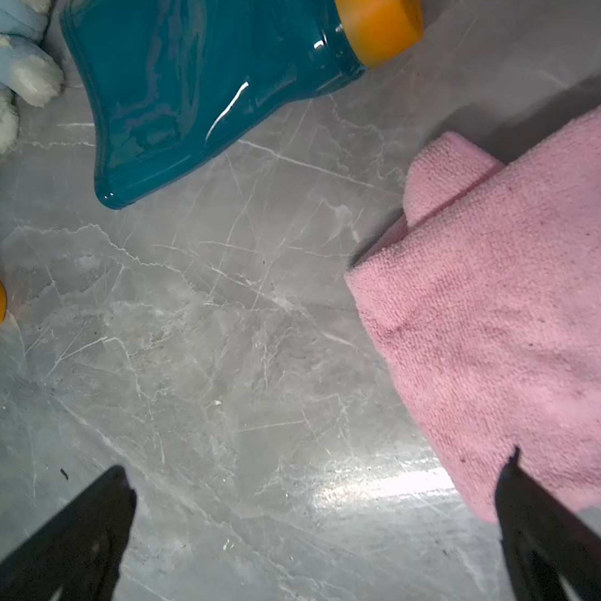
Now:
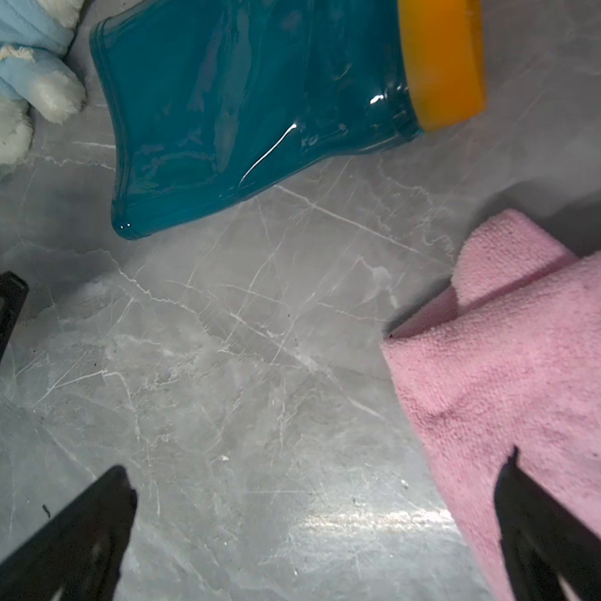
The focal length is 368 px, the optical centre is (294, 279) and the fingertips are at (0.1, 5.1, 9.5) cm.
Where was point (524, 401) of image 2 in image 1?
[468, 306]
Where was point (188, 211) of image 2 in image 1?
[163, 173]
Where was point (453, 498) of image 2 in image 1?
[414, 404]
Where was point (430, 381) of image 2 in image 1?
[385, 298]
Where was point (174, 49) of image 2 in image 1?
[137, 19]
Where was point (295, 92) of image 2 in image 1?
[247, 46]
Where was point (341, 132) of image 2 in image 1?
[292, 79]
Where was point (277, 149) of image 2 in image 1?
[237, 103]
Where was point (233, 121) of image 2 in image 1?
[195, 82]
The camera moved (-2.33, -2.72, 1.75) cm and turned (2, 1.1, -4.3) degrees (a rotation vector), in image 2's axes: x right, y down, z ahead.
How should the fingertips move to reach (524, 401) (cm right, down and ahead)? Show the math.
Same point in image 1: (468, 306)
Lens distortion: small, but non-square pixels can throw off triangulation
Depth ≈ 16.9 cm
Right of the camera ≈ 10.6 cm
Down from the camera ≈ 5.3 cm
From the fingertips = (right, down, depth) − fingertips = (10.6, 5.3, 16.9) − (0.1, 5.1, 9.5) = (10.5, 0.2, 7.4) cm
Is that point where the fingertips would close? no
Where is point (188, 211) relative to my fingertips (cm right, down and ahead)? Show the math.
Same point in image 1: (163, 173)
Lens distortion: small, but non-square pixels can throw off triangulation
Depth ≈ 26.0 cm
Right of the camera ≈ -7.5 cm
Down from the camera ≈ -4.5 cm
From the fingertips = (right, down, depth) − fingertips = (-7.5, -4.5, 26.0) − (0.1, 5.1, 9.5) = (-7.6, -9.6, 16.5) cm
Is that point where the fingertips would close? no
